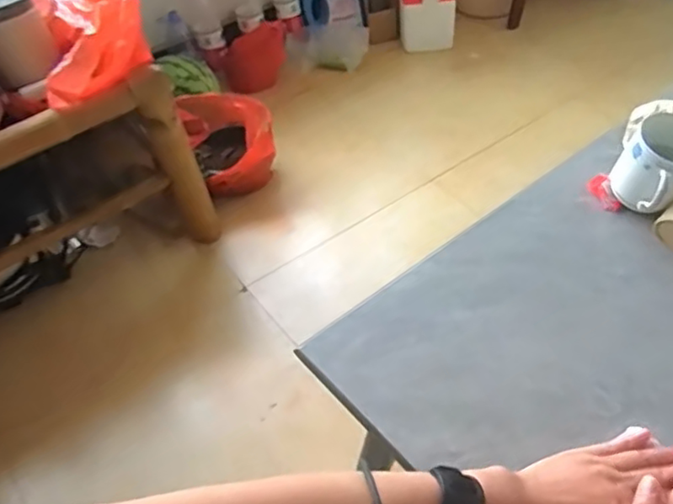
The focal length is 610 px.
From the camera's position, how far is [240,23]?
6.418ft

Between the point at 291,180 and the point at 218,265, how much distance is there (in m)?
0.33

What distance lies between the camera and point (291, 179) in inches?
66.66

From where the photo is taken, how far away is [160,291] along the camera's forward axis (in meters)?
1.51

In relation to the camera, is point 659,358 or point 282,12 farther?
point 282,12

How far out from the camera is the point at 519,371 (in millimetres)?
568

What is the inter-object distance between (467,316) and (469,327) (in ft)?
0.04

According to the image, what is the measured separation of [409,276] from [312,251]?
0.86 m

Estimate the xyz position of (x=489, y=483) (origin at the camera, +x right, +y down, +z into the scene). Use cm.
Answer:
(11.7, 17.6, 44.1)

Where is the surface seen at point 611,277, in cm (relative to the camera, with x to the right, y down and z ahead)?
(29.6, 2.7, 63.1)

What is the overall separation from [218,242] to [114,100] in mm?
423

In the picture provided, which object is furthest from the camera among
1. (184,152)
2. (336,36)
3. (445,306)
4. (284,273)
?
(336,36)

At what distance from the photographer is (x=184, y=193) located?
1417 mm

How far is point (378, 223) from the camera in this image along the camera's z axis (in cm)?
156.1

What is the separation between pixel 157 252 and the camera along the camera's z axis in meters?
1.55

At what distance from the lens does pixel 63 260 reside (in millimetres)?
1536

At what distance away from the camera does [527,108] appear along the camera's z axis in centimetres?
181.3

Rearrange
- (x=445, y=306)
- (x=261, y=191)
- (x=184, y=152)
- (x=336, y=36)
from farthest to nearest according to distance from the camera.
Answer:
(x=336, y=36) → (x=261, y=191) → (x=184, y=152) → (x=445, y=306)

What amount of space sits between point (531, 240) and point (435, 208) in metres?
0.91

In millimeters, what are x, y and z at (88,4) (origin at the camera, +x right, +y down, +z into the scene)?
(-458, -458, 1254)

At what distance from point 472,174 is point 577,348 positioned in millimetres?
1106

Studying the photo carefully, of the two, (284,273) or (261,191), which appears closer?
(284,273)
